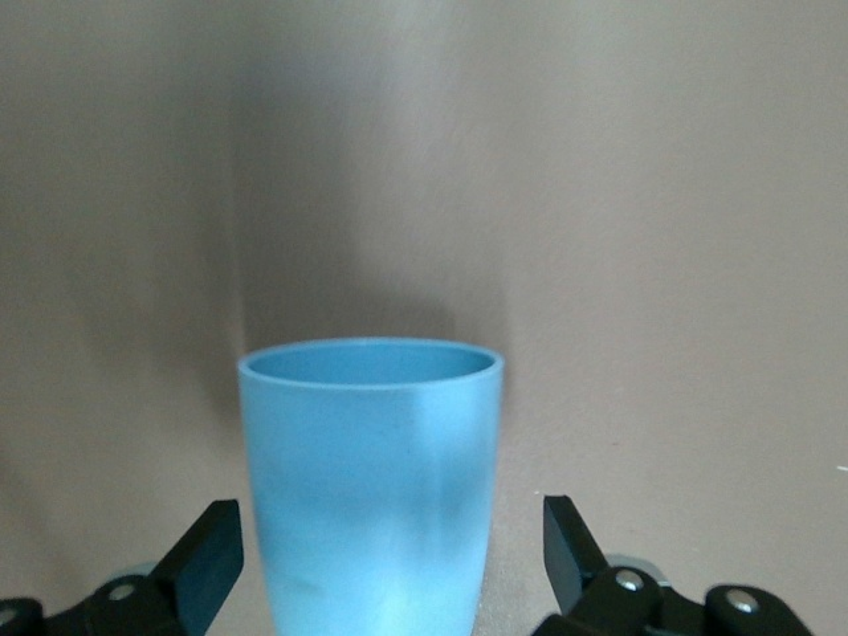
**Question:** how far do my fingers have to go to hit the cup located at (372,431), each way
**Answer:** Left by 0.4cm; up by 3.3cm; back by 2.3cm

